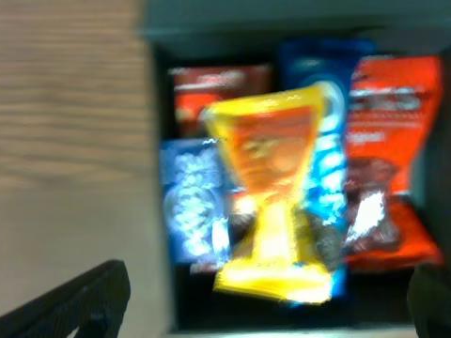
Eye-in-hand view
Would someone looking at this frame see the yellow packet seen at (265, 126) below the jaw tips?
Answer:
No.
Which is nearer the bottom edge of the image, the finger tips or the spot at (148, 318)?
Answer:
The spot at (148, 318) is nearer the bottom of the image than the finger tips.
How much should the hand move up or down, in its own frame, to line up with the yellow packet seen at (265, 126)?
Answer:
The TCP, moving up or down in the tool frame to center on the yellow packet seen at (265, 126), needs to go 0.8 inches up.
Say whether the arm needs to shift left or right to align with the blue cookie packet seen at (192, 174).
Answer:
I'm going with left.
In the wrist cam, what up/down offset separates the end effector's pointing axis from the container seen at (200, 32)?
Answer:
That's 2.6 inches up, gripper frame.
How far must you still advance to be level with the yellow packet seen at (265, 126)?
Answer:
The yellow packet seen at (265, 126) is 3.4 inches ahead.
